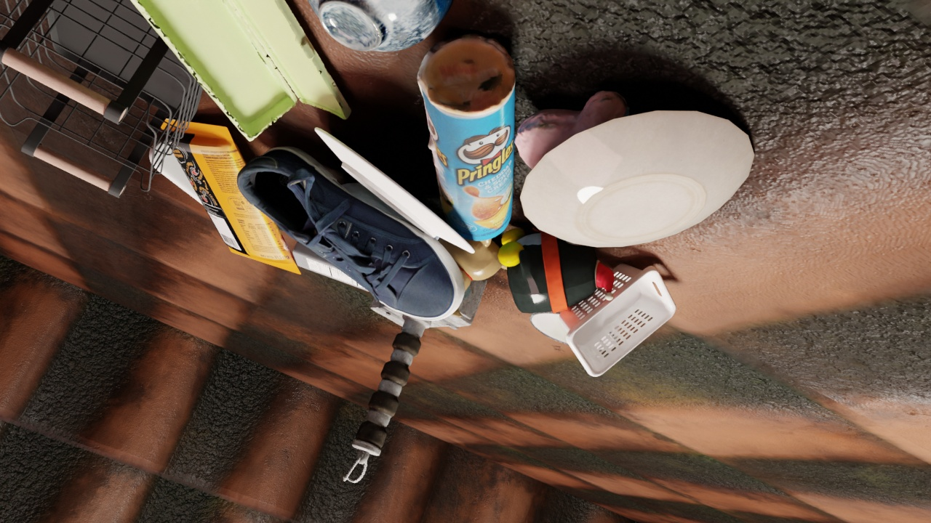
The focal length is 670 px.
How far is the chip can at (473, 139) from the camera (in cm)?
60.0
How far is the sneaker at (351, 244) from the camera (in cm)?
74.8
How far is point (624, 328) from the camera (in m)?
0.74
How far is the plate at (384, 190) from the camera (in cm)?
70.3
